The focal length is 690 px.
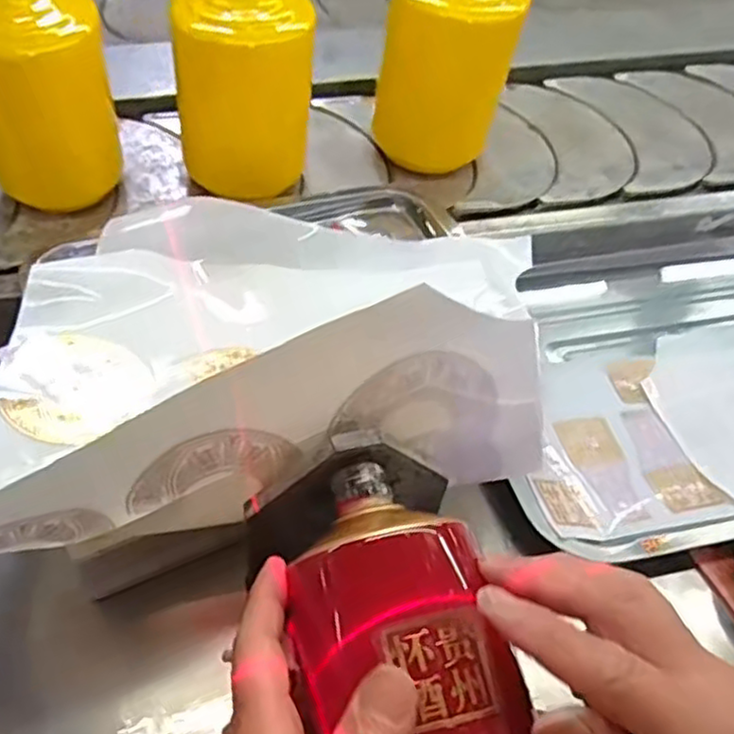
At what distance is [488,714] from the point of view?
0.734ft

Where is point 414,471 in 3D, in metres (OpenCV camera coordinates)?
(0.021, 0.049, 0.318)

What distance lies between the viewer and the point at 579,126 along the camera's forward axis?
0.687 metres

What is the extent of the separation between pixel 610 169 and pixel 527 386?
1.241ft

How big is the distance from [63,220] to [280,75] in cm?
19.3

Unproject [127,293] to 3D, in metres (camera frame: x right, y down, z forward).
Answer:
(-0.153, -0.045, 0.436)

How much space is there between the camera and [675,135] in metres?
0.695

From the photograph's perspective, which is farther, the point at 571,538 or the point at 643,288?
the point at 643,288

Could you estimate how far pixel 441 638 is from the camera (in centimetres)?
23.3

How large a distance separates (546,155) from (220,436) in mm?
478

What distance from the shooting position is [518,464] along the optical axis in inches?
14.26

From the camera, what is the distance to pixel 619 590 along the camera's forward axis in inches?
9.54

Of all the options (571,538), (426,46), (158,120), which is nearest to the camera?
(571,538)

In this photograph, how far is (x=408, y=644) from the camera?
230 millimetres

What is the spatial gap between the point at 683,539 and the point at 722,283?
0.887 ft

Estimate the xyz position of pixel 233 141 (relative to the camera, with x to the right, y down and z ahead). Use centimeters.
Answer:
(-10.4, -16.8, 54.6)

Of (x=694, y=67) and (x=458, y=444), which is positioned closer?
(x=458, y=444)

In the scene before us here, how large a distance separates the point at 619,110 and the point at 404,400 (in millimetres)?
519

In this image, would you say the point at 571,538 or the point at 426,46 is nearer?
the point at 571,538

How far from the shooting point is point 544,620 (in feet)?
0.713

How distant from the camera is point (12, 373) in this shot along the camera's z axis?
0.374m

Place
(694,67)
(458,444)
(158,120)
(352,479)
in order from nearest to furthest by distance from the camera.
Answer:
(352,479)
(458,444)
(158,120)
(694,67)
